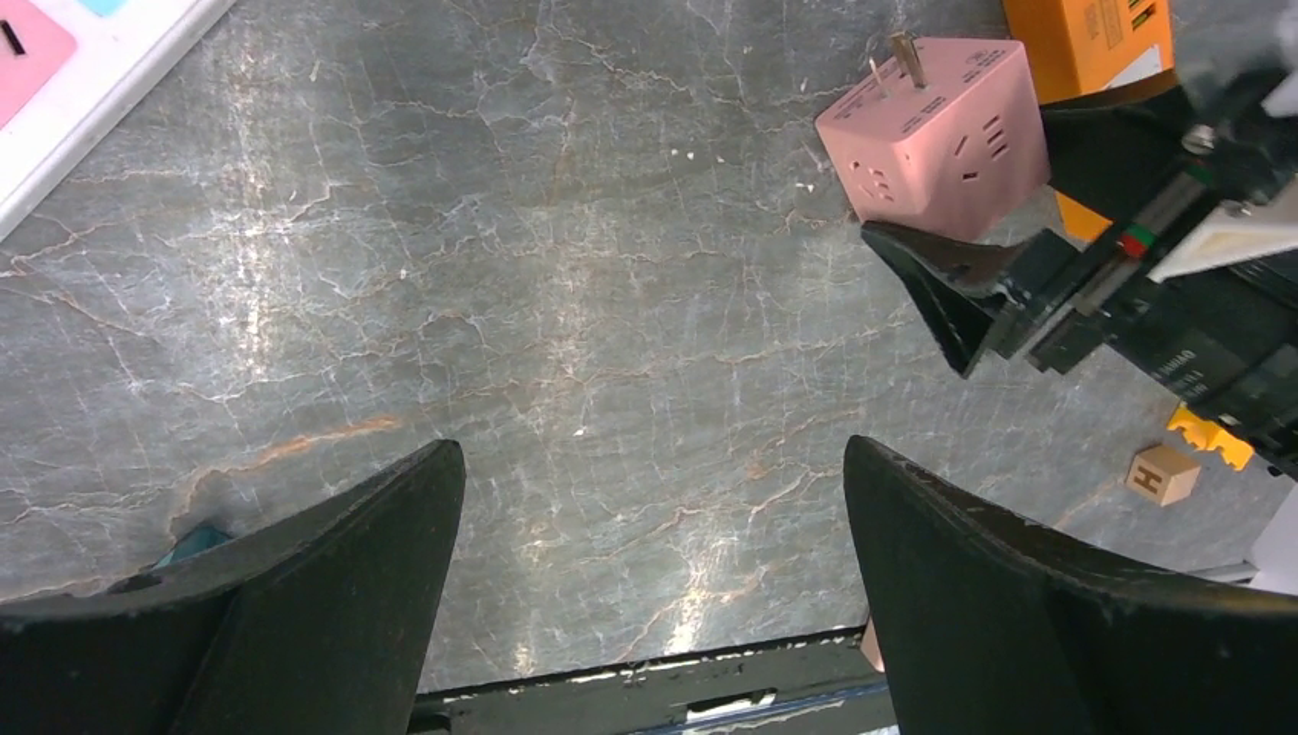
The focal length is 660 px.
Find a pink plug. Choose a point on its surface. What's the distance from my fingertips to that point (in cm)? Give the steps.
Where the fingertips would meet: pixel (650, 452), depth ≈ 14.9 cm
Pink plug: pixel (931, 133), depth ≈ 23.4 cm
Ahead = object depth - fingertip depth = 23.4 - 14.9 = 8.5 cm
Right of the fingertips ≈ 9.9 cm
Down from the fingertips ≈ -10.2 cm
Total distance = √(ahead² + right² + down²) = √(8.5² + 9.9² + (-10.2)²) = 16.6 cm
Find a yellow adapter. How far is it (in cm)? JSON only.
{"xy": [1096, 42], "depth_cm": 27.7}
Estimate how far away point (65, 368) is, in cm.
22.3
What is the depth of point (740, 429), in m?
0.343
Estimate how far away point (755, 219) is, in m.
0.292
